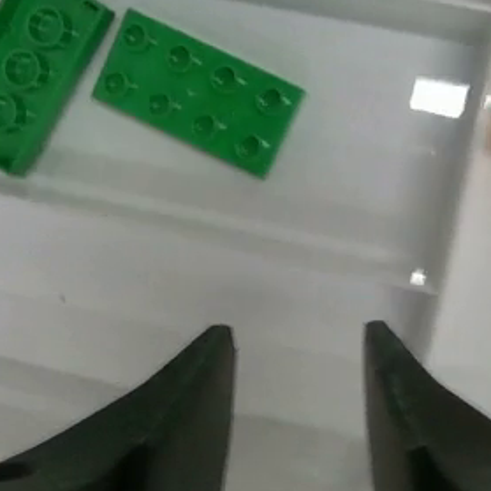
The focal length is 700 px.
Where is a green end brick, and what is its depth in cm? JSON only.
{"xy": [206, 97], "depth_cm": 22.2}
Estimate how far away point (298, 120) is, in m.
0.230
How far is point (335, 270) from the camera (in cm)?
23.4
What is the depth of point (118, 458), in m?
0.078
